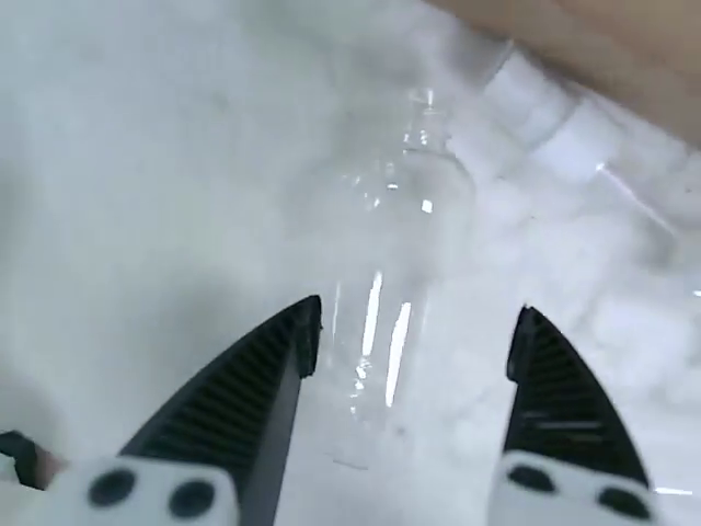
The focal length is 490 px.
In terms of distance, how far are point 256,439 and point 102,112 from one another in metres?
0.135

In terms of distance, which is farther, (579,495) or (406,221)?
(406,221)

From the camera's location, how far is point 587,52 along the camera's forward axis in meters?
0.150

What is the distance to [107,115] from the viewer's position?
0.555 feet

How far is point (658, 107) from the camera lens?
0.152 meters

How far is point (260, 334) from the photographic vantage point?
0.392ft

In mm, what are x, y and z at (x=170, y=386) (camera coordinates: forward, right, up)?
(190, -73, -47)

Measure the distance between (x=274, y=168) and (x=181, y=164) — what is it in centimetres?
3.3

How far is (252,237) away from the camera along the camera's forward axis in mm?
174

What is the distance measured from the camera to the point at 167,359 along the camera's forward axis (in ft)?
0.616

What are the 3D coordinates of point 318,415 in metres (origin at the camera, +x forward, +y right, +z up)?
(0.188, -0.016, -0.058)

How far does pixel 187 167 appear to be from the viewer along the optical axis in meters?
0.170

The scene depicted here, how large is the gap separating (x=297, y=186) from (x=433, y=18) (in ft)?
0.224

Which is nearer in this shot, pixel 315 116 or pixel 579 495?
pixel 579 495

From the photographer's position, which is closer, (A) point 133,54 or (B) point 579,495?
(B) point 579,495

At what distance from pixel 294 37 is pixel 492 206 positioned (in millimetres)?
85

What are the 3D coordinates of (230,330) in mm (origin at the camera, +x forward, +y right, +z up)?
(183, -48, -25)

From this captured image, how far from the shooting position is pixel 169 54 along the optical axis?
163 millimetres

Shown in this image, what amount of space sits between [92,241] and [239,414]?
0.119 m

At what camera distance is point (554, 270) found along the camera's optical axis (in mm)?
171

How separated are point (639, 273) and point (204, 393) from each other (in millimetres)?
146
